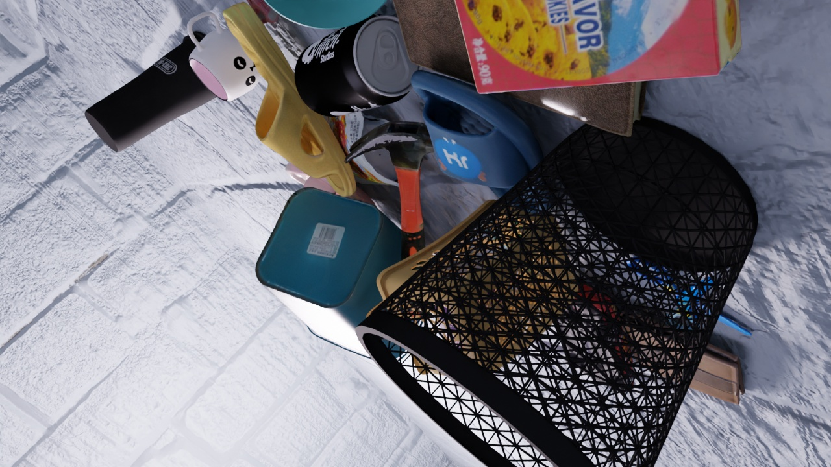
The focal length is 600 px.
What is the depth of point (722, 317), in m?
0.556
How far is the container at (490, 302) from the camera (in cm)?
63.7
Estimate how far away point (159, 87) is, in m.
0.860
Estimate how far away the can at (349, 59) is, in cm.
58.5
